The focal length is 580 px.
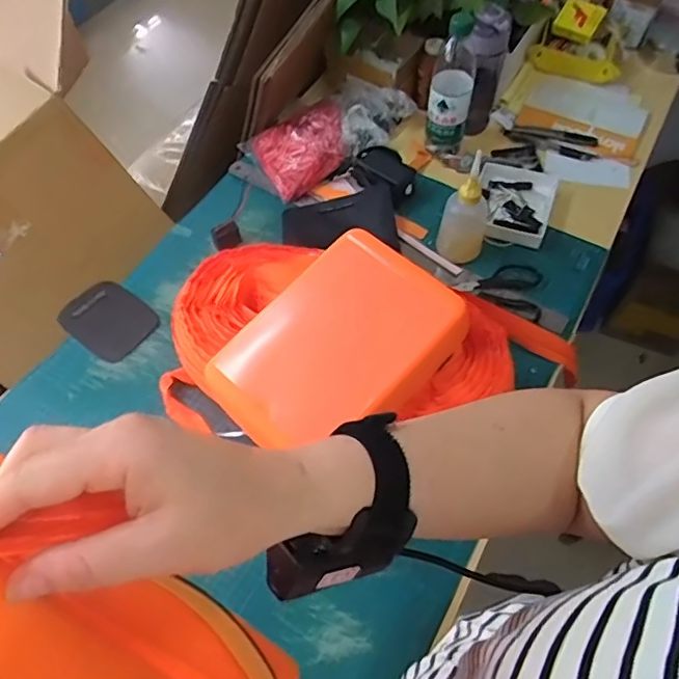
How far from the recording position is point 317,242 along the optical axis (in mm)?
923

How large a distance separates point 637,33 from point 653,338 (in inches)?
31.92

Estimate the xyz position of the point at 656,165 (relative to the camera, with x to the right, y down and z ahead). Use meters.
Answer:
(0.822, -0.451, 1.507)

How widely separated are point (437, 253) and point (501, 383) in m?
0.303

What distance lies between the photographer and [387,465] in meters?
0.285

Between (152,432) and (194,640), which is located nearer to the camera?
(152,432)

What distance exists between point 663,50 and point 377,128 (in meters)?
0.632

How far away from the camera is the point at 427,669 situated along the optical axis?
18.14 inches

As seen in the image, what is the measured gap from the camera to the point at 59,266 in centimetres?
93.4

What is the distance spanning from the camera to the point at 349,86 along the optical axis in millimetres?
1023

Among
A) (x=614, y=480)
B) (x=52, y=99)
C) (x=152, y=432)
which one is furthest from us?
(x=52, y=99)

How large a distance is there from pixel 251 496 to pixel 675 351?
5.586 ft

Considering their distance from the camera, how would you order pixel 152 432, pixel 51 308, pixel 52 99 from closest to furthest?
pixel 152 432, pixel 52 99, pixel 51 308

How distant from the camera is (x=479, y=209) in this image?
0.809 meters

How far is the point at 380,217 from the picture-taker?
3.013 ft

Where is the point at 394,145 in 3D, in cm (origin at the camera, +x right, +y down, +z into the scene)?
(9.2, -32.7, 98.1)

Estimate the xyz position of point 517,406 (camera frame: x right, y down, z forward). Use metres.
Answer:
(0.107, 0.040, 0.350)

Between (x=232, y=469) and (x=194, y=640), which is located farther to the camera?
(x=194, y=640)

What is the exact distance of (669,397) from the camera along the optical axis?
0.996 ft

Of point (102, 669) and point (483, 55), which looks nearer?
point (102, 669)

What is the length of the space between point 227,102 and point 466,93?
46.4 centimetres

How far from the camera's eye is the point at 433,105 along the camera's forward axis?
0.936 m

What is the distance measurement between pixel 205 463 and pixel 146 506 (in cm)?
2.7
